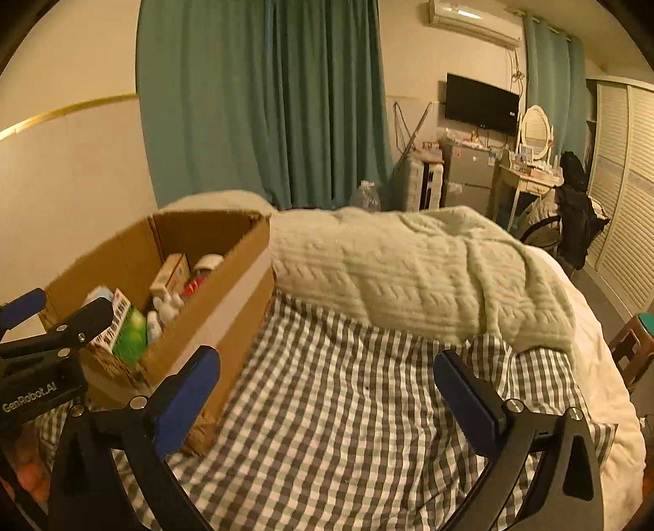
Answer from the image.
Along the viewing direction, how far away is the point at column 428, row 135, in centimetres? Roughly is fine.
186 centimetres
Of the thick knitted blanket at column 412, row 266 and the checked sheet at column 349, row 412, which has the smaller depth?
The checked sheet
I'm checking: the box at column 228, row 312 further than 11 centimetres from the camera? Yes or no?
Yes
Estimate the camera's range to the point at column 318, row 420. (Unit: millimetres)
252 millimetres
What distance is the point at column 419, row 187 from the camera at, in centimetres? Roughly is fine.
174 centimetres
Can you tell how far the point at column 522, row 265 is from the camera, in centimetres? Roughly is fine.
36 centimetres
